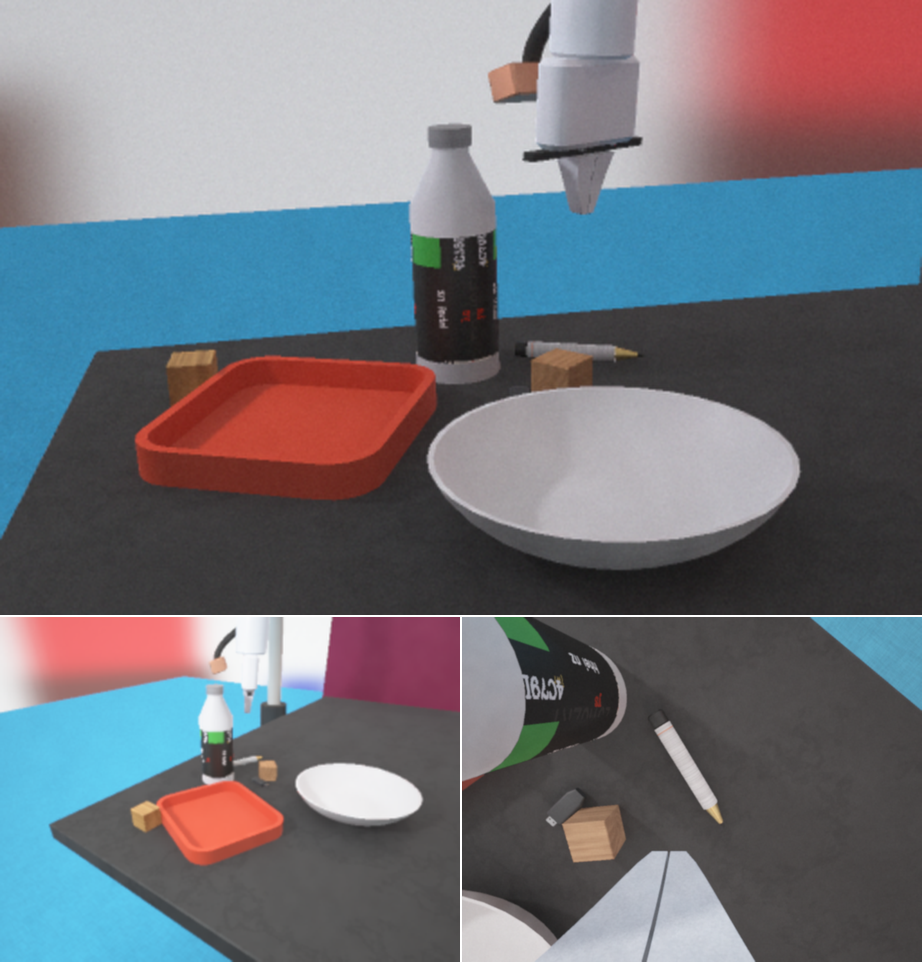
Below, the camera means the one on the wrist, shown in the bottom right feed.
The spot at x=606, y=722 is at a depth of 16 centimeters.
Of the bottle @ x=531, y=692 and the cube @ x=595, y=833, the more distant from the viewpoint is the cube.
